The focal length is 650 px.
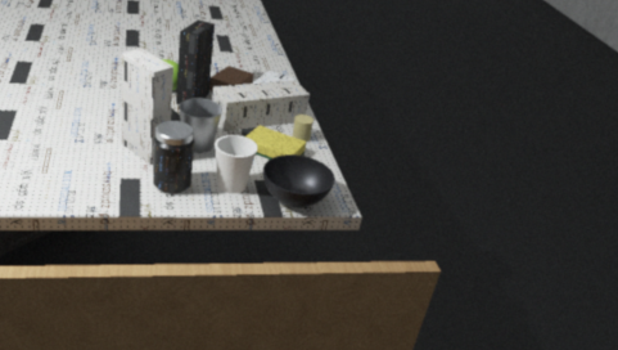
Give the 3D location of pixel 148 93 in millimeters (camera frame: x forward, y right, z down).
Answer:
(1094, -276, -140)

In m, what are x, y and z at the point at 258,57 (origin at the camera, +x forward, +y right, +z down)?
(1.666, -0.132, -0.302)

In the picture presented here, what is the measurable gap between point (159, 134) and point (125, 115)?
0.518ft

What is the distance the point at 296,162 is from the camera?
117.6 cm

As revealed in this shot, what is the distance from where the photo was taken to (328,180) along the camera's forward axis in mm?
1147

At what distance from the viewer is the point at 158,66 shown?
108.6 cm

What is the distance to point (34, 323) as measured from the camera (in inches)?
30.31

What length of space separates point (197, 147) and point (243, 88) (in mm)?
195

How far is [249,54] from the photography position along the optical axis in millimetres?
1671

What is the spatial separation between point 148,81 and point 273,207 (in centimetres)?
30.0

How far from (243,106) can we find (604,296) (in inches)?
66.92

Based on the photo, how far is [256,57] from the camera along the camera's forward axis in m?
1.663

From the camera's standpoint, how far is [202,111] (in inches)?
49.07

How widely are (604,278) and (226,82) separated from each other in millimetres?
1746

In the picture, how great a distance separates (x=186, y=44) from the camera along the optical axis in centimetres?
130.1

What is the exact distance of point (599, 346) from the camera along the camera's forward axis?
2149 millimetres

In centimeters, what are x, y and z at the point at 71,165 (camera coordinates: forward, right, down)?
(112.0, -42.1, -1.8)
